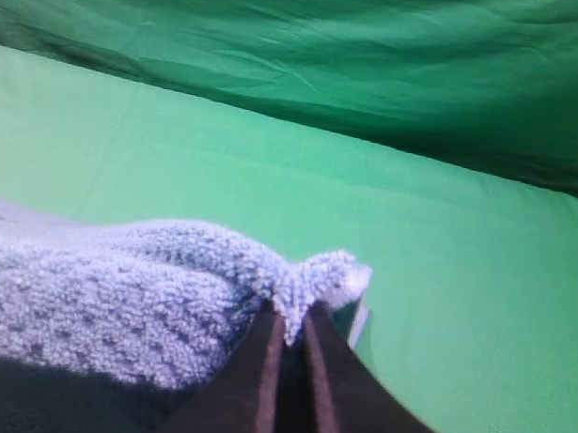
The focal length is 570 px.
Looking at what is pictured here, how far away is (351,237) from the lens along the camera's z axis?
50.6 centimetres

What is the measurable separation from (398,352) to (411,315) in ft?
0.116

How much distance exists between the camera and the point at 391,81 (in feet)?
1.465

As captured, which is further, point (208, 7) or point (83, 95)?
point (83, 95)

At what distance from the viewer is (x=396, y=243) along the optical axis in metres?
0.506

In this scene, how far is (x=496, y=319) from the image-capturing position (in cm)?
48.1

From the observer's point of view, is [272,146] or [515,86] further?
[272,146]

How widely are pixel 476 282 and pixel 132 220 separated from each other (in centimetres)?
30.2

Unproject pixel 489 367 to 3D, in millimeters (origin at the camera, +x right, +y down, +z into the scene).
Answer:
(160, 121, 459)

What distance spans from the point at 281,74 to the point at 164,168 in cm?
13.7

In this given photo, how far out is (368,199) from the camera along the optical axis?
525 mm

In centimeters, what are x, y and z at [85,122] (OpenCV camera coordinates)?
(-18.6, -8.6, 52.7)

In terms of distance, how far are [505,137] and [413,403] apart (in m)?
0.230

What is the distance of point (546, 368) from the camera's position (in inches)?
18.28

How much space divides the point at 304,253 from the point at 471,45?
210 mm

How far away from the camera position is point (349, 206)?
20.52 inches

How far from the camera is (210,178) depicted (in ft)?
1.705

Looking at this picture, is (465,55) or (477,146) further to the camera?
(477,146)

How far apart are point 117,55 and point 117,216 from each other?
5.54 inches

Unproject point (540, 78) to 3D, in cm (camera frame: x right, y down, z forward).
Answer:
(17.5, -9.6, 40.6)

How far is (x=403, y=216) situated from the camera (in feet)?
1.704
